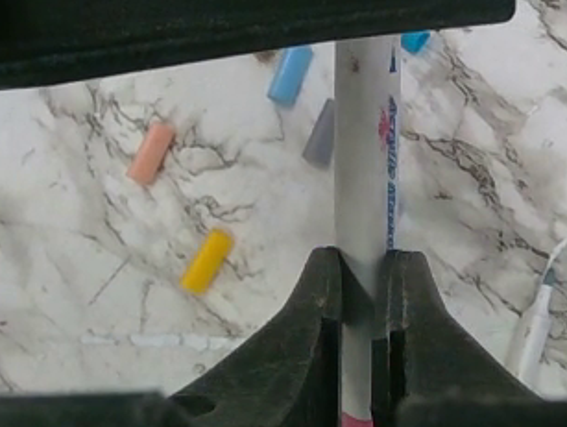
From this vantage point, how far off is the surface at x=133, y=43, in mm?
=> 97 mm
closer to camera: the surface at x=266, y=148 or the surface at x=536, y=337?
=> The surface at x=536, y=337
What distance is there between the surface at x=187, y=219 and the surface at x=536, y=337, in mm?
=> 176 mm
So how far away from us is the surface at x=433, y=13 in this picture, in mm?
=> 104 mm
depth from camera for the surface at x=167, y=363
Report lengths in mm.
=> 365 mm
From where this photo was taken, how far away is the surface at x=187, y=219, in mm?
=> 370 mm
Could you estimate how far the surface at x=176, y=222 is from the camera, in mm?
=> 372 mm
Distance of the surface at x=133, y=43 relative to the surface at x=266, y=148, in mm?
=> 263 mm
